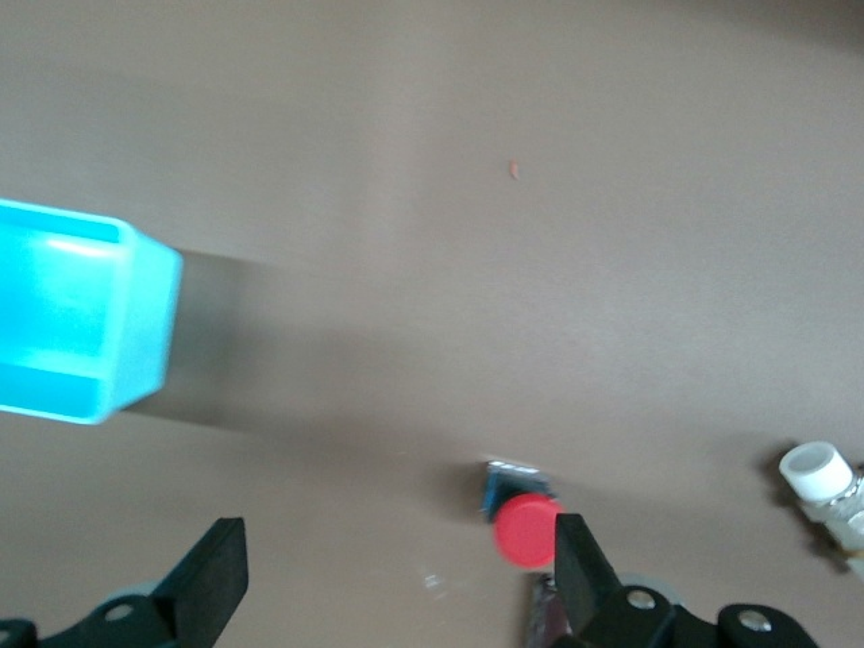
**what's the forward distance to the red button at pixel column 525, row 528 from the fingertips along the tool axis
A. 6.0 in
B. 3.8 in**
B

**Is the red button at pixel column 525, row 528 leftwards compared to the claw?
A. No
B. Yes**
A

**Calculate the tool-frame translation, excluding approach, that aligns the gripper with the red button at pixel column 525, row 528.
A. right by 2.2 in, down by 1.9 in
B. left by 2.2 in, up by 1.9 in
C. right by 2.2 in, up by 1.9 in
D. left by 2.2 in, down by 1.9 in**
A

